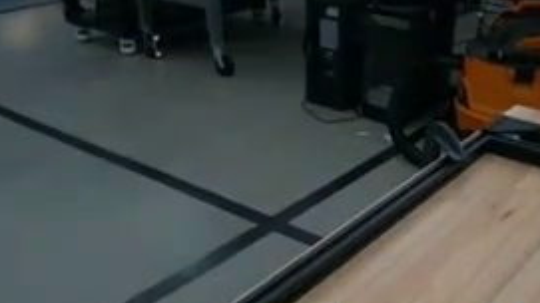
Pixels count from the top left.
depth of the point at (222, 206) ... 251.3 cm
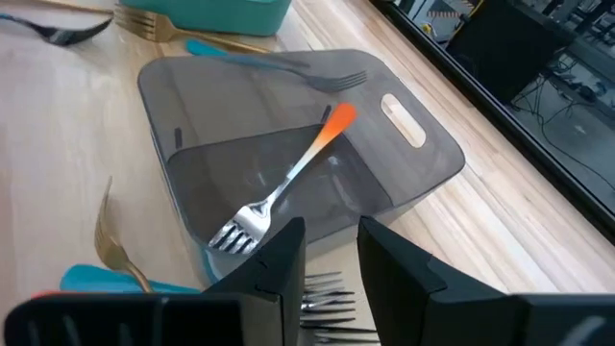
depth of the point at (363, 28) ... 49.6 cm
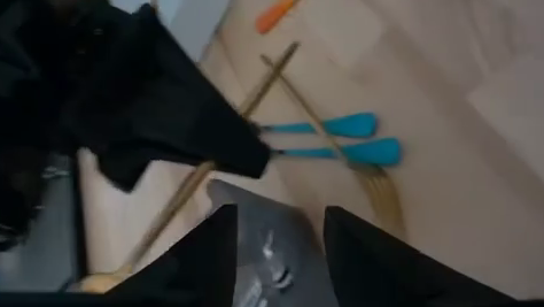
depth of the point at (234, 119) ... 15.6 cm
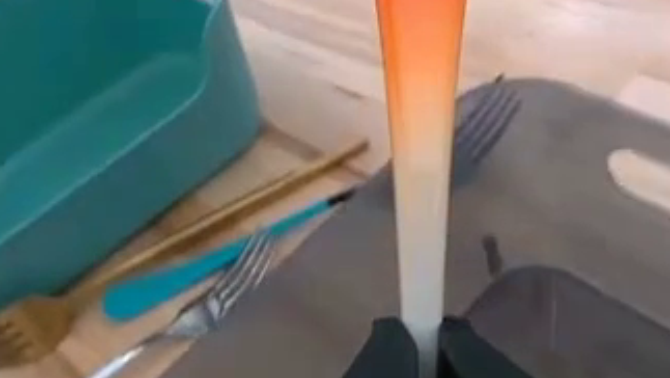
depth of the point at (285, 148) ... 34.2 cm
